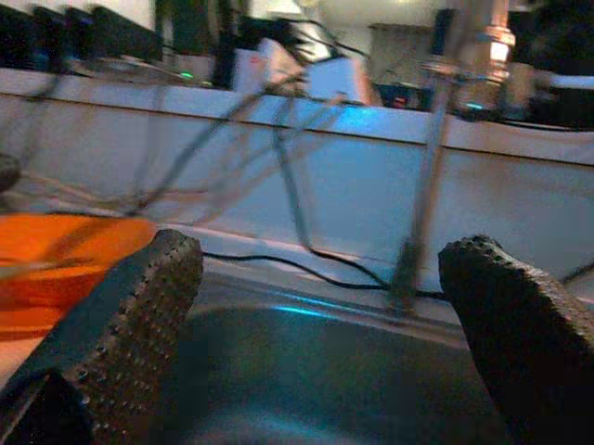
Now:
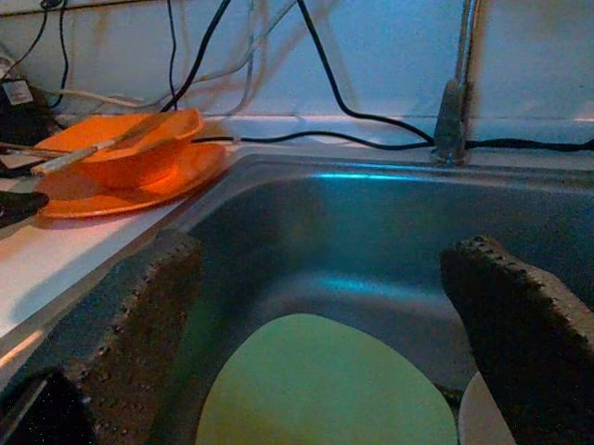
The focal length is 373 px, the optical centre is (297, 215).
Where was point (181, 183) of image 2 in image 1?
hidden
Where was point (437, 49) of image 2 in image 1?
[394, 206]
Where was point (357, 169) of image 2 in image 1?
[312, 304]
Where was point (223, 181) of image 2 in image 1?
hidden
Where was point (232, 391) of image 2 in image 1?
out of view
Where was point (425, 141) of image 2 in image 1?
[378, 284]
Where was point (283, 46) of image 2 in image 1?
[256, 176]
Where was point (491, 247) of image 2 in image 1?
on the gripper
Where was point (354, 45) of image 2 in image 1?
[321, 188]
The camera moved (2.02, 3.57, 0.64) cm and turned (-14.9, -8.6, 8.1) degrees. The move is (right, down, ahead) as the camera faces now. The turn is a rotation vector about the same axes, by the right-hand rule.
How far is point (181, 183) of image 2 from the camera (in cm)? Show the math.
Same point in image 1: hidden, so can't triangulate
Estimated depth ≈ 42.3 cm
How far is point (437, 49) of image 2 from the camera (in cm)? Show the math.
Same point in image 1: (394, 206)
Lens distortion: small
Corrected for the turn = (394, 206) rotated by (14.9, 8.6, -8.1) degrees = (453, 83)
Shift in y = 83 − 49 = 34 px
Pixels from centre = 83 − 215 = -132 px
Depth = (focal length × move down − pixels from centre × move ahead) / shift = (373 × 3.57 − (-132) × 0.64) / 34 = (1331.61 − (-84.48)) / 34 = 1416.09 / 34 = 41.6 cm
